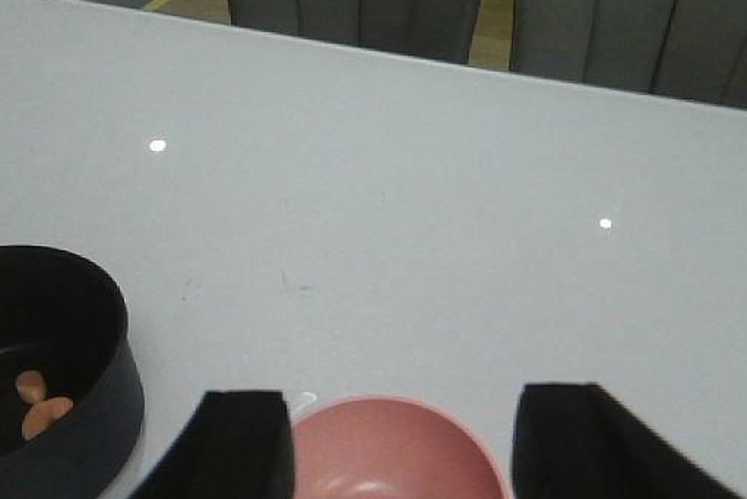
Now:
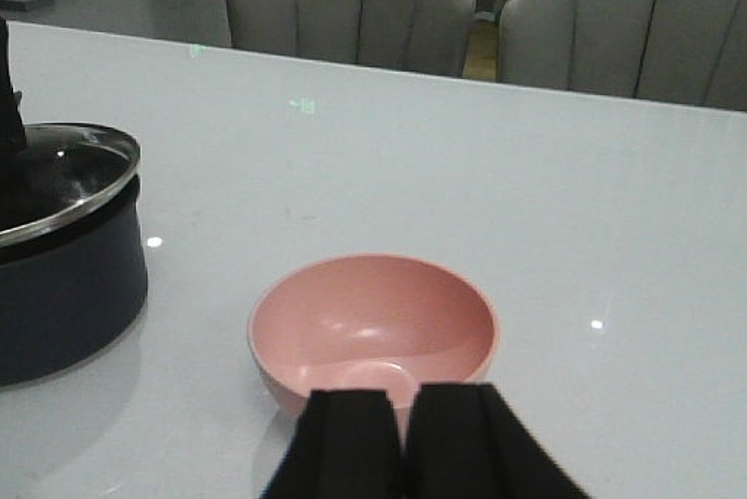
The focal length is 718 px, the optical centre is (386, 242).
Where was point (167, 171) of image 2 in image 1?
[155, 220]
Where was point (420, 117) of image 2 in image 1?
[427, 129]
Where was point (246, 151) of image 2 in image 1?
[239, 186]
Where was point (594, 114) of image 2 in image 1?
[618, 120]
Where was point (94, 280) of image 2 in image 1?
[74, 451]
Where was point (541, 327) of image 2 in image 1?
hidden
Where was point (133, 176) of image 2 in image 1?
[110, 316]
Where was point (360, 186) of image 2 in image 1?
[362, 239]
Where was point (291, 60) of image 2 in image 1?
[286, 40]
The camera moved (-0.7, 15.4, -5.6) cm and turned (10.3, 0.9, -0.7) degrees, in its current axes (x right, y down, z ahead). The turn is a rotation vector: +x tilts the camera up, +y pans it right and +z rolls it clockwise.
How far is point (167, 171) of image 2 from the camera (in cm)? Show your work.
Match in image 1: (155, 220)
Lens distortion: small
Without the rotation = (155, 220) rotated by (-10.3, -0.9, 0.7) degrees = (139, 347)
Parallax in y = 347 - 171 = 176 px
Pixels from centre = 347 - 242 = 105 px
Depth = (focal length * move down - pixels from centre * move ahead) / parallax = (718 * 15.4 - 105 * (-5.6)) / 176 = (11057.2 - (-588)) / 176 = 11645.2 / 176 = 66.2 cm
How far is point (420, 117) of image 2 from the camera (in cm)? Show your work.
Match in image 1: (427, 129)
Lens distortion: small
Without the rotation = (427, 129) rotated by (-10.3, -0.9, 0.7) degrees = (416, 259)
Parallax in y = 259 - 117 = 142 px
Pixels from centre = 259 - 242 = 17 px
Depth = (focal length * move down - pixels from centre * move ahead) / parallax = (718 * 15.4 - 17 * (-5.6)) / 142 = (11057.2 - (-95.2)) / 142 = 11152.4 / 142 = 78.5 cm
